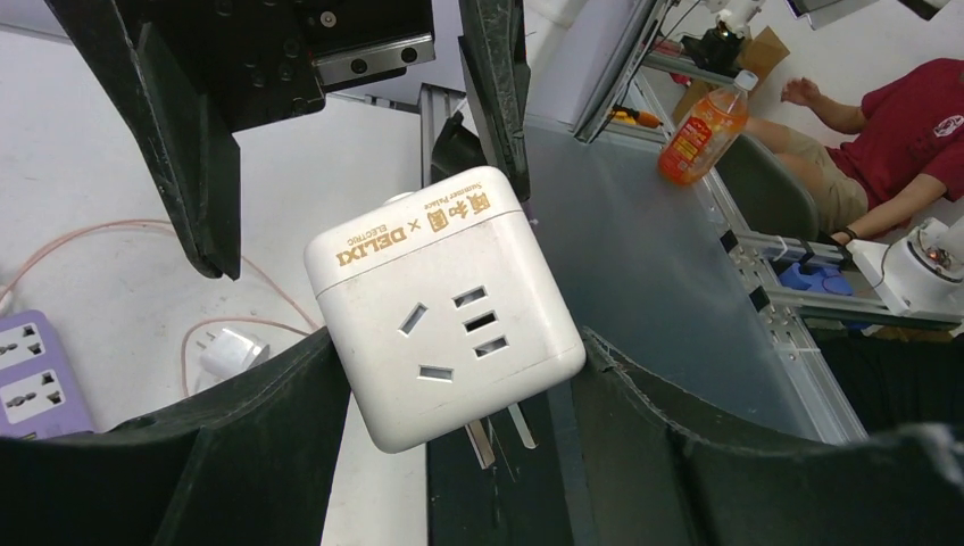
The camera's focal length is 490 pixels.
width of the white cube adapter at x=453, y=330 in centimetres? 5.4 cm or so.
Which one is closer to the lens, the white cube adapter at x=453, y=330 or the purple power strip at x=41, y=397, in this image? The white cube adapter is nearer.
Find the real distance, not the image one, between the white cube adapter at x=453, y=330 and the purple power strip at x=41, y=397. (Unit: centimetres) Roughly 42.6 cm.
